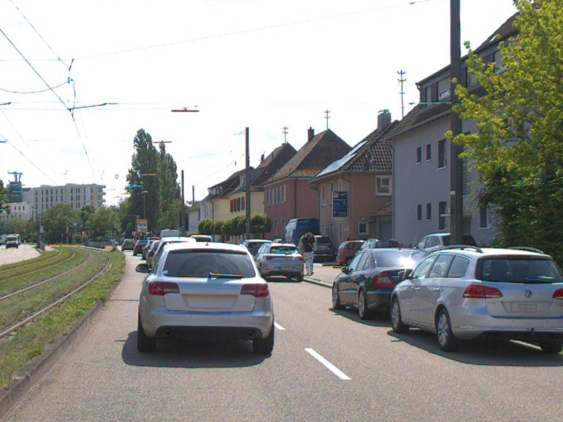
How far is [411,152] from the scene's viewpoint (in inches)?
1941

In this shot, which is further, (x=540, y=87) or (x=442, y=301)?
(x=540, y=87)

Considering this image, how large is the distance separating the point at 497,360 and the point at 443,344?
1457mm

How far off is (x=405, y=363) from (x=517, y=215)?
15.8 meters

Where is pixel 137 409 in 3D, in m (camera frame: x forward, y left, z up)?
(8.26, 1.27, -1.67)

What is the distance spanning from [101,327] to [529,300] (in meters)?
6.97

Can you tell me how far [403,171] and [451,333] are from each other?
37305 millimetres

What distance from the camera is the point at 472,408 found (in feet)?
29.6

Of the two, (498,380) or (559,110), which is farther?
(559,110)

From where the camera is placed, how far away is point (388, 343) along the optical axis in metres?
14.9

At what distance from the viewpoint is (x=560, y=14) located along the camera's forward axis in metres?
22.9

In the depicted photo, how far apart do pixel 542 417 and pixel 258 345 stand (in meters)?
4.84

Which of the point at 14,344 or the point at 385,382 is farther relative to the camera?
the point at 14,344

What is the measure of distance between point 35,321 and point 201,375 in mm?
5994

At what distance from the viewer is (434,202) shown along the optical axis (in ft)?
150

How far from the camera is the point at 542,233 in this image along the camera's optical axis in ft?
80.5

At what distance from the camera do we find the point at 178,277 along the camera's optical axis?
11.7 m

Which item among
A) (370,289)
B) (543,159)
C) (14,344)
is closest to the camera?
(14,344)

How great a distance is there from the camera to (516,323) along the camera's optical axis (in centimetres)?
1329

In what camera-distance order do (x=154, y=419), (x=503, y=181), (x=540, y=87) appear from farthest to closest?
(x=503, y=181) → (x=540, y=87) → (x=154, y=419)

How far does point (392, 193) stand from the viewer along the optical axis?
52403 mm

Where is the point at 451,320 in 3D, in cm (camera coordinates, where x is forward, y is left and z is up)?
(1401, -246, -151)

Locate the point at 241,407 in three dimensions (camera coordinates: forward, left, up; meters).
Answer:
(8.64, 0.37, -1.71)
